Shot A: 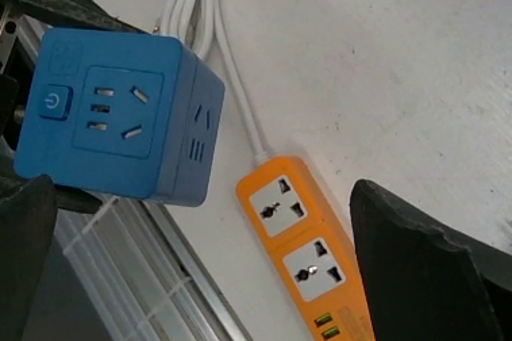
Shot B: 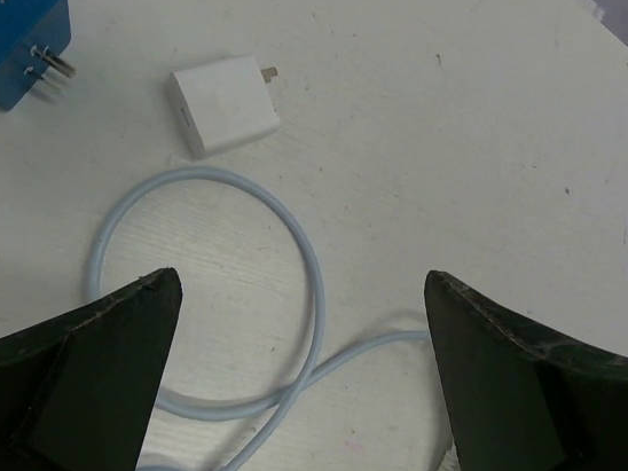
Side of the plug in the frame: left.
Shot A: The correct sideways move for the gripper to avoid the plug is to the right.
